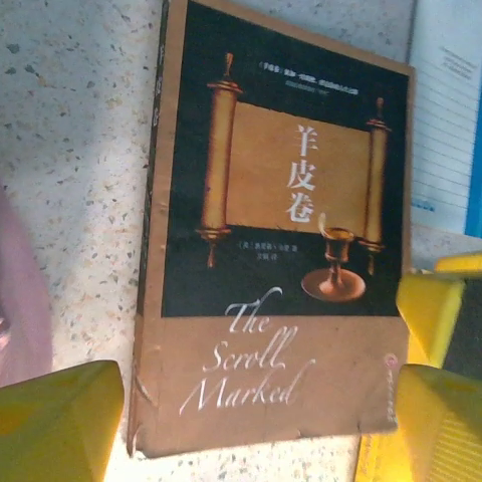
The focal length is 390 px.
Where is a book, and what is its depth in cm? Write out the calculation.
Location: (273, 231)
Edge pixels: (264, 441), (293, 25)
Apparent span = sqrt((293 - 264)**2 + (441 - 25)**2) = 417 px
Physical span ~ 20.9 cm
Depth = focal length * physical span / apparent span = 390 * 20.9 / 417 = 19.5 cm
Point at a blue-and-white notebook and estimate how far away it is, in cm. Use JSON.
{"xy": [479, 110], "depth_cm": 28.8}
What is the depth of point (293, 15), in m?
0.210
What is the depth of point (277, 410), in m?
0.197
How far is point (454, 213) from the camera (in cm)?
28.0
